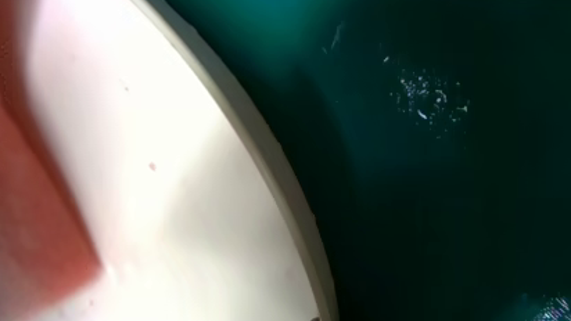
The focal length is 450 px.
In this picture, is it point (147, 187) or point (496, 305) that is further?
point (147, 187)

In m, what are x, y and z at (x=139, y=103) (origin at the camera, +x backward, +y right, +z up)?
(-0.100, -0.031, 0.012)

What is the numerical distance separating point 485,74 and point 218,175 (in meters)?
0.06

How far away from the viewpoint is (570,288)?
7.4cm

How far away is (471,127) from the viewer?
75 mm

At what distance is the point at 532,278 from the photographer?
77 mm

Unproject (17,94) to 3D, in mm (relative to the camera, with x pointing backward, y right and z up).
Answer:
(-115, -63, 15)

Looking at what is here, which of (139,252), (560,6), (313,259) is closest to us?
(560,6)

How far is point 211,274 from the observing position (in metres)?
0.10

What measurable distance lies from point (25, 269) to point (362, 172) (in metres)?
0.10

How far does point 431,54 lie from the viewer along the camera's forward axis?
0.07m

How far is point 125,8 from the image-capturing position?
0.312 ft

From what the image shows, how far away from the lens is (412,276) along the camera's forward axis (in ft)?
0.28

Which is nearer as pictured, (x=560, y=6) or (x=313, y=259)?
(x=560, y=6)

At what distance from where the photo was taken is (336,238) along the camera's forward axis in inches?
3.59

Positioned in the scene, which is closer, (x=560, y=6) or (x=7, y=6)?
(x=560, y=6)

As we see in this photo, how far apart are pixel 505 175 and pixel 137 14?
0.251 feet

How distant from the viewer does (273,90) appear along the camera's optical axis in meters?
0.09

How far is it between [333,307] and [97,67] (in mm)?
72

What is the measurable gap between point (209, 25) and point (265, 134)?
24 mm

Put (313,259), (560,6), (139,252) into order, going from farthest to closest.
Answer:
(139,252) > (313,259) > (560,6)

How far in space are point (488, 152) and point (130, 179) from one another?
0.255 ft

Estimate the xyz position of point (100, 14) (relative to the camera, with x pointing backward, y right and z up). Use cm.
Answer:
(-9.8, -3.8, 3.0)
